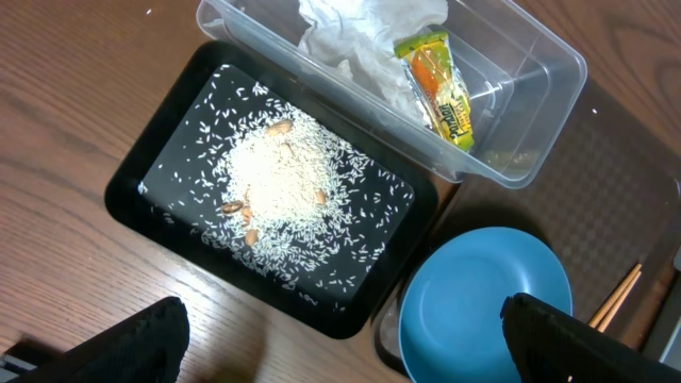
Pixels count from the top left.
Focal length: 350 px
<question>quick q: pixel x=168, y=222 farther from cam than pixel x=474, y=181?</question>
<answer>no</answer>
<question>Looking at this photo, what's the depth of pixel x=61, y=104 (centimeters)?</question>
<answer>approximately 32 centimeters</answer>
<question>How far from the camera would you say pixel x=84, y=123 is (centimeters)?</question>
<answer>approximately 32 centimeters</answer>
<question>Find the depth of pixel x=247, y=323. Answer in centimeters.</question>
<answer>approximately 37 centimeters</answer>
